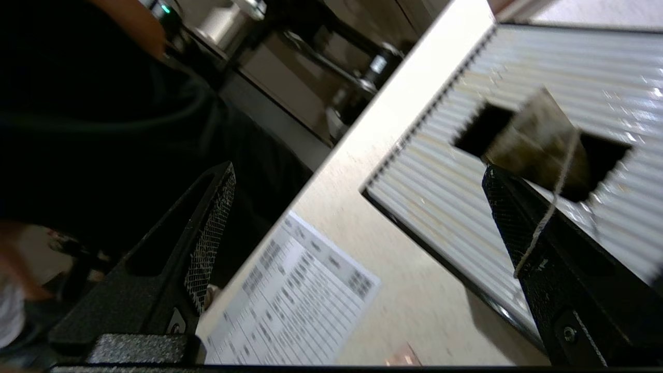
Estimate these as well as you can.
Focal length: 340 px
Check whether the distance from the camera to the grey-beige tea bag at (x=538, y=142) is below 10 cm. Nope
